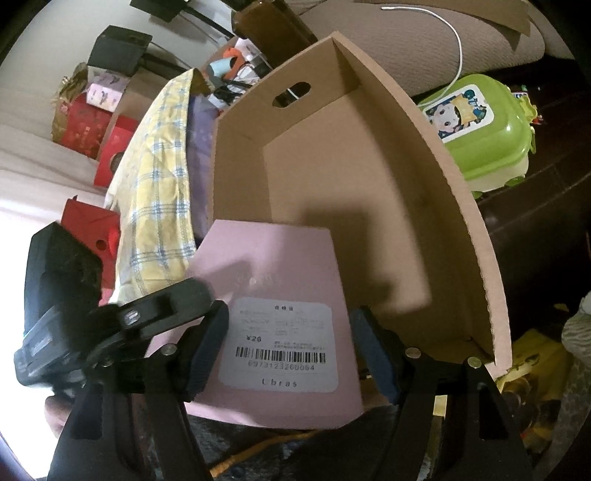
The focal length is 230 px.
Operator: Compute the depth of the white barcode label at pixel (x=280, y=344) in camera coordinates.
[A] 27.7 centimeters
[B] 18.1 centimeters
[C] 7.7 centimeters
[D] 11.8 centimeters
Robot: D
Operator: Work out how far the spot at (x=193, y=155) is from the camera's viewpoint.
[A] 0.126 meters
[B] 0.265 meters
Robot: B
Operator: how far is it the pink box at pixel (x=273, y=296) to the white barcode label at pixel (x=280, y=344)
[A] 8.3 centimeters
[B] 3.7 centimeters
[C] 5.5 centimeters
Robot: B
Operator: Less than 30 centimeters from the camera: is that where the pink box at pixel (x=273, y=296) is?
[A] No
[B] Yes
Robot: B
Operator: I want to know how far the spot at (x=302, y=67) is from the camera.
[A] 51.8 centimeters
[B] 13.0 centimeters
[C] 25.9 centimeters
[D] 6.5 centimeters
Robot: C
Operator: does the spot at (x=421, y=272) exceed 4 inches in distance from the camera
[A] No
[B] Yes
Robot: B
